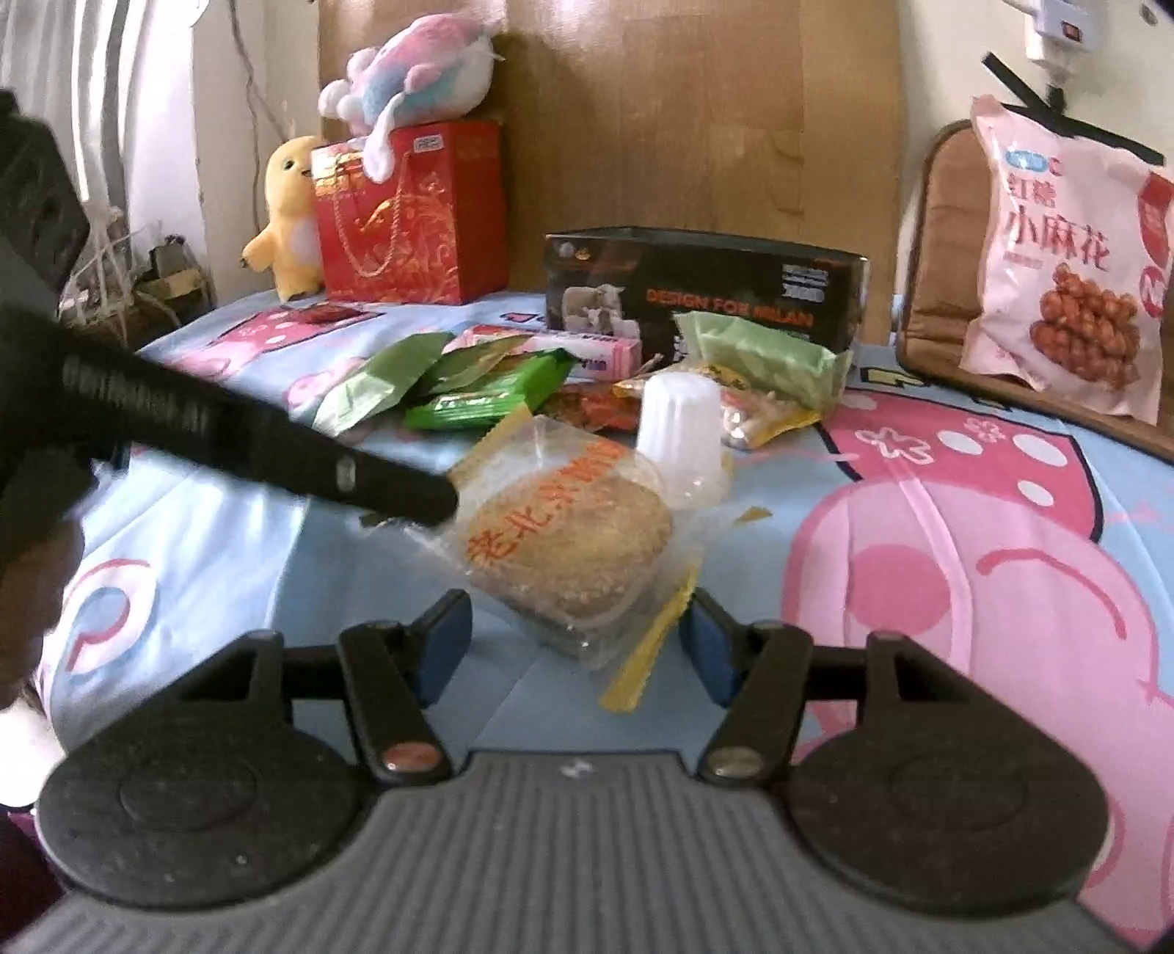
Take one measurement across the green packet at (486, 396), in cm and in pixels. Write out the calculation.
True size: about 9.0 cm
Edges: (406, 425), (575, 365)
Apparent size = sqrt((575 - 406)^2 + (425 - 365)^2) = 179 px
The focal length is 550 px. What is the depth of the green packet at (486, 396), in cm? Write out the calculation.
Distance from the camera = focal length * true size / apparent size = 550 * 9.0 / 179 = 27.7 cm
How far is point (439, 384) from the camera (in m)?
0.265
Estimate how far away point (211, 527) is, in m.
0.198
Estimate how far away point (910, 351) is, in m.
0.384
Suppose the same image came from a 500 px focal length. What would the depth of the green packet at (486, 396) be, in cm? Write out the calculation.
Distance from the camera = focal length * true size / apparent size = 500 * 9.0 / 179 = 25.1 cm
